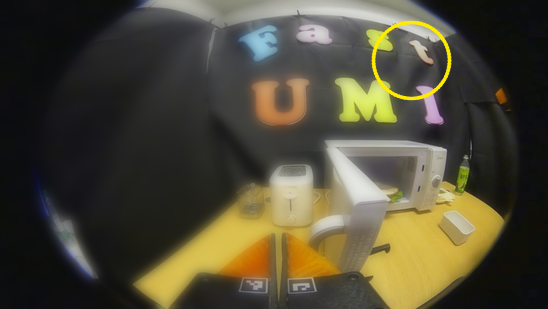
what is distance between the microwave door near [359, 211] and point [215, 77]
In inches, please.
38.6 inches.
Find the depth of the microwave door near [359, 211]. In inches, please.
3.9 inches.
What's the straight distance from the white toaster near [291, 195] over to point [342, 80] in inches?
28.8 inches.
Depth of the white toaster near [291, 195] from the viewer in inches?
15.7 inches.
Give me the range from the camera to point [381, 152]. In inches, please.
14.3 inches.
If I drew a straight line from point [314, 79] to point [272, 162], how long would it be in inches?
21.5 inches.
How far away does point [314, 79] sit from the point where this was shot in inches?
29.7 inches.
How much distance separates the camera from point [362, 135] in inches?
29.4 inches.
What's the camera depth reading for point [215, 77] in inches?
31.4 inches.
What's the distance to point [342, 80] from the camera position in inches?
28.7 inches.
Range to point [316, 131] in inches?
30.8 inches.
